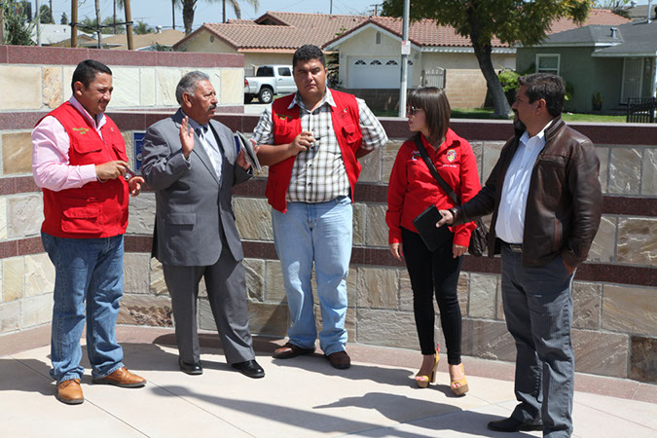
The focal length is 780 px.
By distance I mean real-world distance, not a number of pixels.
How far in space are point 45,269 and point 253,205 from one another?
6.00ft

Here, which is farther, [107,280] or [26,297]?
[26,297]

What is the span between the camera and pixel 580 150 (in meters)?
3.85

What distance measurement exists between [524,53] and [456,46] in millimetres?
4487

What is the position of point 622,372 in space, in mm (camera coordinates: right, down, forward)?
(1963, 1024, 5203)

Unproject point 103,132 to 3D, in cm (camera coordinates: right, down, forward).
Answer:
(-136, -52, 473)

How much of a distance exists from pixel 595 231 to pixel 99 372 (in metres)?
3.12

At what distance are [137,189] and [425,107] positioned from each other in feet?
6.07

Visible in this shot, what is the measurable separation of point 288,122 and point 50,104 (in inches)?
88.0

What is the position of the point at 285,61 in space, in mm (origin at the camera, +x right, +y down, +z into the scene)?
(-2837, -10415, 51625)

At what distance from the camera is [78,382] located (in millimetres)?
4727

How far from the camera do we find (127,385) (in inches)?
193

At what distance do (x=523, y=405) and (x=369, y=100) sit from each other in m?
36.7

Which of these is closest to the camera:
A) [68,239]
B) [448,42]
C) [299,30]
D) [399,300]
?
[68,239]

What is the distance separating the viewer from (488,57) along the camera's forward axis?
31.4m

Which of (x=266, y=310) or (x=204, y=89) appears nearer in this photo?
(x=204, y=89)

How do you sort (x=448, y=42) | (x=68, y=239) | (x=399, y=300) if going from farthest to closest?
(x=448, y=42) → (x=399, y=300) → (x=68, y=239)

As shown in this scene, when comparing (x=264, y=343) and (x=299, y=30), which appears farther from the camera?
(x=299, y=30)

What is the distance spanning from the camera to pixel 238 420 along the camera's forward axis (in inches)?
174

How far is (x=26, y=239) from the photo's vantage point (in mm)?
6160

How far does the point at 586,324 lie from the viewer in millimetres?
5254

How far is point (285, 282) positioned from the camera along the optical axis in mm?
5504

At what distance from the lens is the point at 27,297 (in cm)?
621
